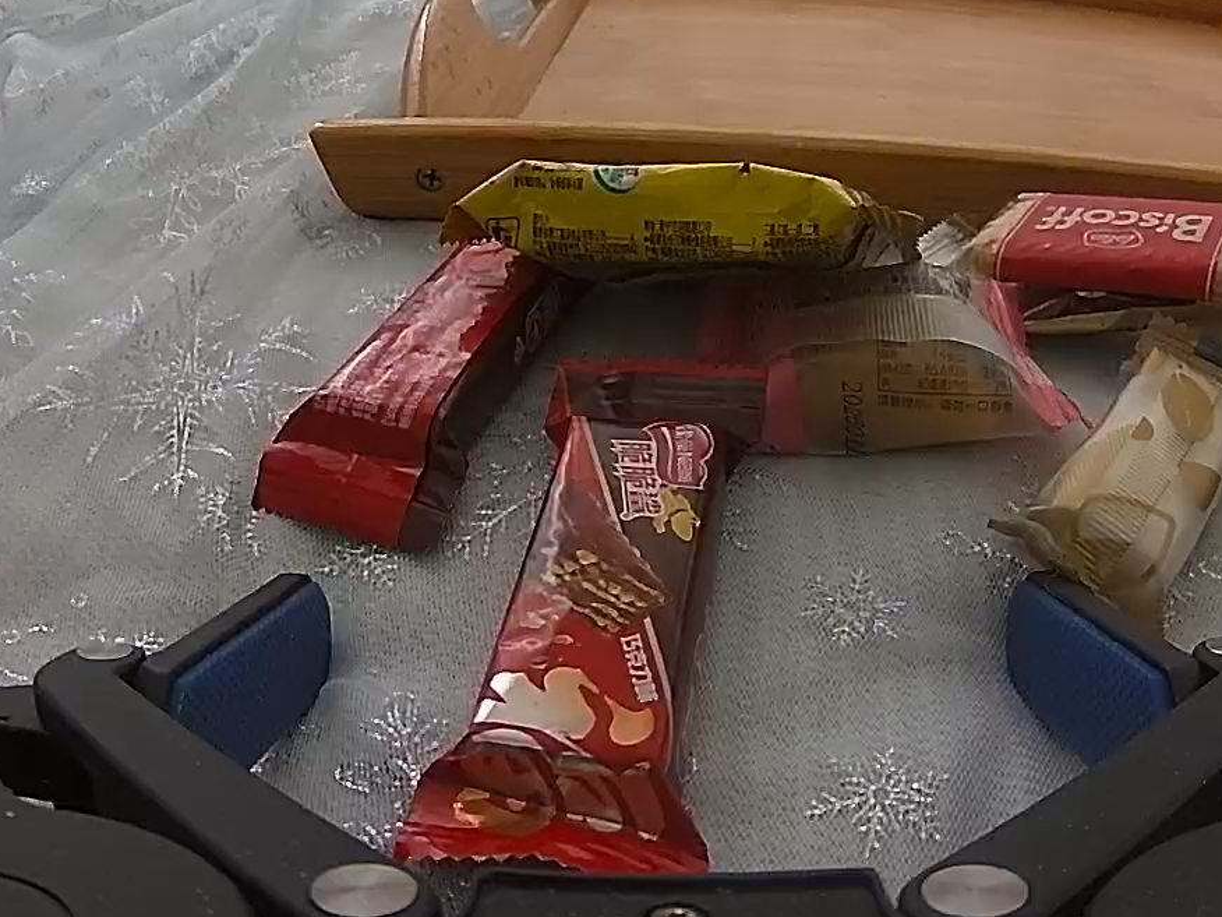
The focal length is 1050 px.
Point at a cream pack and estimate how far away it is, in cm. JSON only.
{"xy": [1141, 469], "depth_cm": 15.4}
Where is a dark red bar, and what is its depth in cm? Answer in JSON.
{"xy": [405, 406], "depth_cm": 16.9}
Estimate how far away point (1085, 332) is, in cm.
21.1
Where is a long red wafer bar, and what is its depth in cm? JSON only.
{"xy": [603, 616], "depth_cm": 13.2}
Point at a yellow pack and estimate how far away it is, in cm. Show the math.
Location: (666, 218)
Edges: (683, 164), (683, 273)
Apparent span = 273 - 164 = 109 px
Physical span ≈ 1.9 cm
Depth = focal length × physical span / apparent span = 1050 × 1.9 / 109 = 18.3 cm
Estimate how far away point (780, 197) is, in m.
0.175
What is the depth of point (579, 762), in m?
0.114
